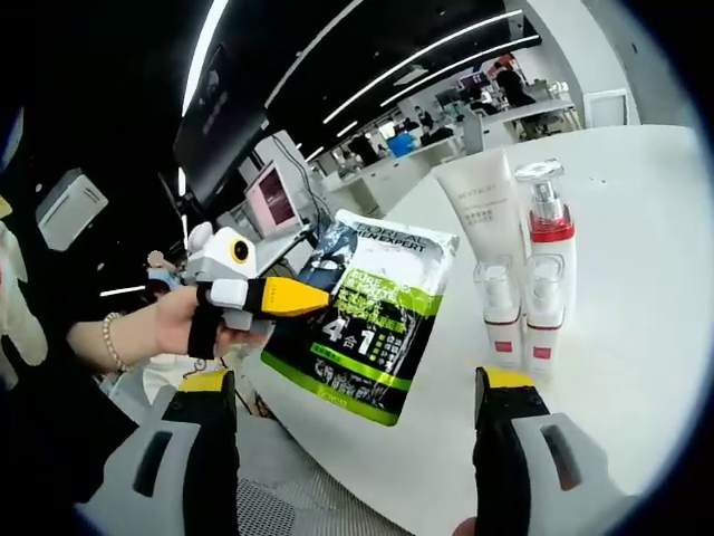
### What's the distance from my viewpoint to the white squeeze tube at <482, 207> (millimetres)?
approximately 155 mm

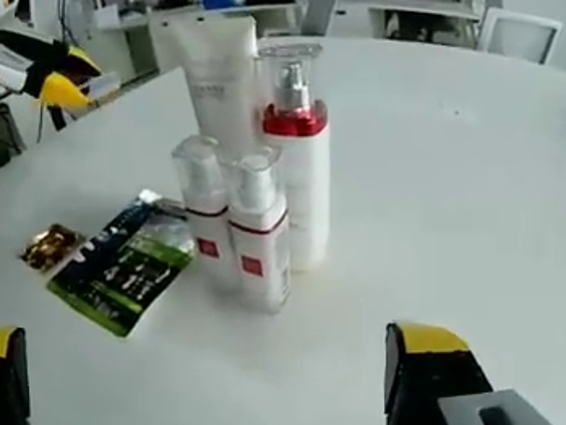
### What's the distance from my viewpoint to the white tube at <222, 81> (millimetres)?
approximately 208 mm

